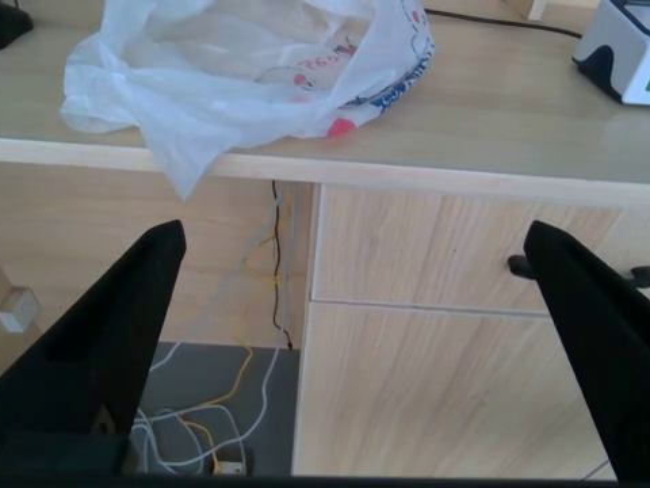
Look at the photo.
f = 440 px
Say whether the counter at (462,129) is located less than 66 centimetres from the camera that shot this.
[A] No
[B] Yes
B
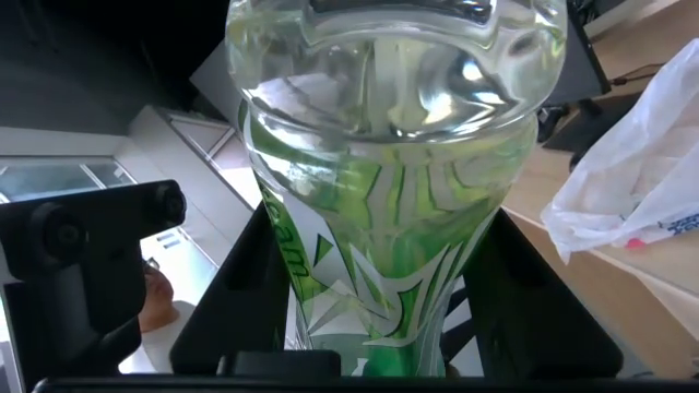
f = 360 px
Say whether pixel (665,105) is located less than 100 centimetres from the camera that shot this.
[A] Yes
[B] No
A
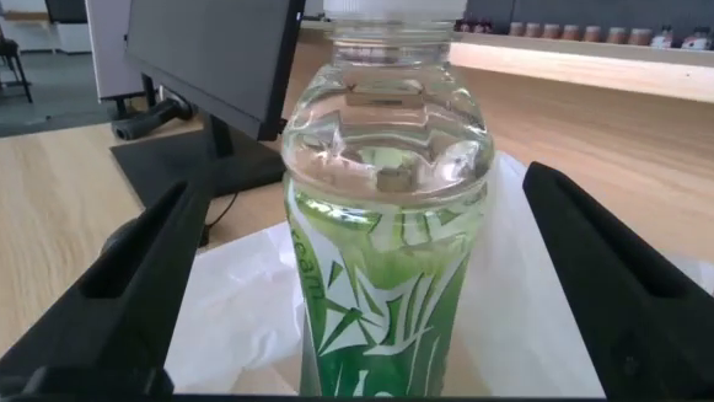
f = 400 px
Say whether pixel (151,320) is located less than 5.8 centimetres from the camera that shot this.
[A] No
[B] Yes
A
